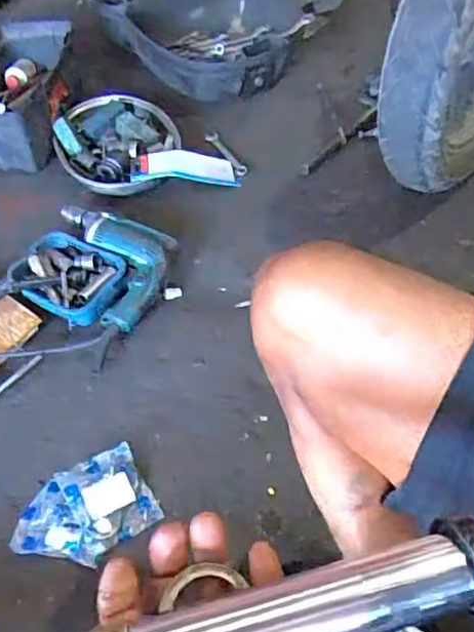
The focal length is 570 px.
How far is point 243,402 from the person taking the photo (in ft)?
2.746

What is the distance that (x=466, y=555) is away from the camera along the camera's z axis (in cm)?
27.3

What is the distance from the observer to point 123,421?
0.817 meters

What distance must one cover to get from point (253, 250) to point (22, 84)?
0.641 meters

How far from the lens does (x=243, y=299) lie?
936 millimetres

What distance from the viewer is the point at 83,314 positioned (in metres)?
0.898

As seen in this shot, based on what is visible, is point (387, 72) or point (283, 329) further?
point (387, 72)

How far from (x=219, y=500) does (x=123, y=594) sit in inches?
19.44

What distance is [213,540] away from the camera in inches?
10.89

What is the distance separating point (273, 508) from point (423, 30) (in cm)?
64.6

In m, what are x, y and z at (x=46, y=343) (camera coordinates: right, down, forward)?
(-0.299, 0.042, 0.888)

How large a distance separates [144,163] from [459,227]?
1.959 ft

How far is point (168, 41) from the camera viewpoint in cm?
136.1

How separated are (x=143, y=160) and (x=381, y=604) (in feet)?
3.212

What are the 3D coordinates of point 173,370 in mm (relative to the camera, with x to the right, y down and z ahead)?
(-96, 83, 869)

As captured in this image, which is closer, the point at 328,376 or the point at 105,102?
the point at 328,376

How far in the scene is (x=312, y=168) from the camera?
3.658ft

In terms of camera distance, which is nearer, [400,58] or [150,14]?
[400,58]

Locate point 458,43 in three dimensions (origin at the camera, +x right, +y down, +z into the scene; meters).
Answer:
(0.288, -0.356, 0.747)

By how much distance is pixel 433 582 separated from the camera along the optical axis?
266 millimetres

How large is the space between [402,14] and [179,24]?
28.51 inches

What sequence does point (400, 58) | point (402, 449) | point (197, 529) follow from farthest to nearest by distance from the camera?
point (400, 58) > point (402, 449) > point (197, 529)

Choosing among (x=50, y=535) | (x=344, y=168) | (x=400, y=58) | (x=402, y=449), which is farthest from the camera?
(x=344, y=168)
